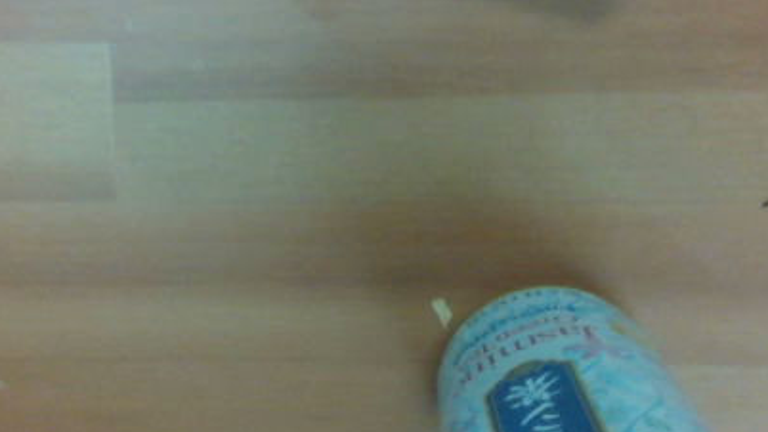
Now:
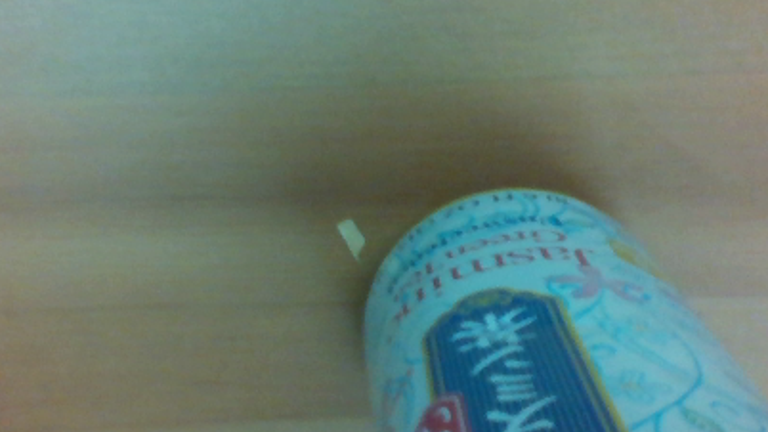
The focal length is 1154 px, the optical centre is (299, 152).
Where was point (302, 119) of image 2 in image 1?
[408, 226]
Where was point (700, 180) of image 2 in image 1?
[700, 281]
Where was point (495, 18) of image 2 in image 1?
[552, 159]
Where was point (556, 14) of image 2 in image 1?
[597, 158]
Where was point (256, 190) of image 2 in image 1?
[372, 277]
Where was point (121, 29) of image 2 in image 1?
[280, 158]
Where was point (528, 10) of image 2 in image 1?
[576, 154]
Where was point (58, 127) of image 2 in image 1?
[229, 226]
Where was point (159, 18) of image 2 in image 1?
[308, 151]
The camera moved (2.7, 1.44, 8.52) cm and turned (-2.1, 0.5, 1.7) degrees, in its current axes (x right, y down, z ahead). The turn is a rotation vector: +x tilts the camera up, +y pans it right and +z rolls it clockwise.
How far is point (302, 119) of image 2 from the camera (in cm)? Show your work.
Match in image 1: (408, 226)
Lens distortion: small
With the camera's turn undone = (408, 226) rotated by (2.1, -0.5, -1.7) degrees = (399, 180)
Parallax in x = 399 - 302 = 97 px
Pixels from centre = 399 - 299 = 100 px
Depth = (focal length · move right - pixels from centre · move ahead) / parallax = (1154 · 2.7 - 100 · 8.52) / 97 = (3115.8 - 852) / 97 = 2263.8 / 97 = 23.3 cm
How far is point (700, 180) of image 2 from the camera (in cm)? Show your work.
Match in image 1: (700, 281)
Lens distortion: small
With the camera's turn undone = (700, 281) rotated by (2.1, -0.5, -1.7) degrees = (690, 226)
Parallax in y = 226 - 180 = 46 px
Pixels from centre = 226 - 152 = 74 px
Depth = (focal length · move down - pixels from centre · move ahead) / parallax = (1154 · 1.44 - 74 · 8.52) / 46 = (1661.76 - 630.48) / 46 = 1031.28 / 46 = 22.4 cm
